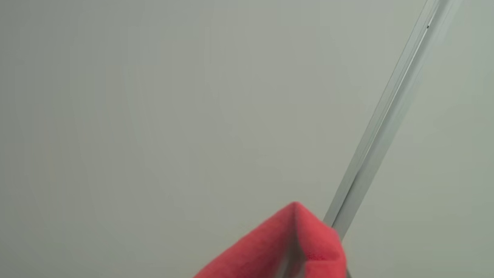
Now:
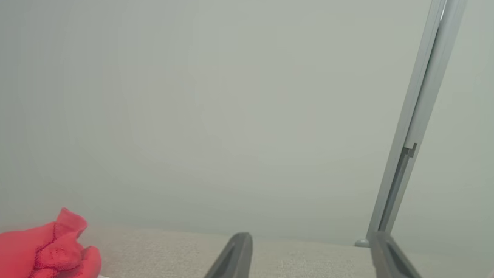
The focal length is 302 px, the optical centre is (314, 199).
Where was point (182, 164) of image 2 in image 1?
[47, 247]
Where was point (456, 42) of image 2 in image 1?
[373, 184]
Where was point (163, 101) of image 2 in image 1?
[43, 173]
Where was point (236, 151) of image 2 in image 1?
[122, 244]
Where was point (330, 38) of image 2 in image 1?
[258, 154]
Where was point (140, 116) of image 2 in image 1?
[7, 184]
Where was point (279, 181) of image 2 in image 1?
out of view
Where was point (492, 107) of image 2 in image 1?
[393, 244]
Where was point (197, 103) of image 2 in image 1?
[87, 185]
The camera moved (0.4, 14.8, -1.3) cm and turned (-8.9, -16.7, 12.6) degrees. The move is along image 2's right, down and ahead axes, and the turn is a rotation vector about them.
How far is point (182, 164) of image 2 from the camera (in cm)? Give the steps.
Match in image 1: (47, 247)
Lens distortion: too large to triangulate
Estimated depth ≈ 62.7 cm
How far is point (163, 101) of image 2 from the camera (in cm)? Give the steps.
Match in image 1: (43, 173)
Lens distortion: too large to triangulate
Estimated depth ≈ 57.4 cm
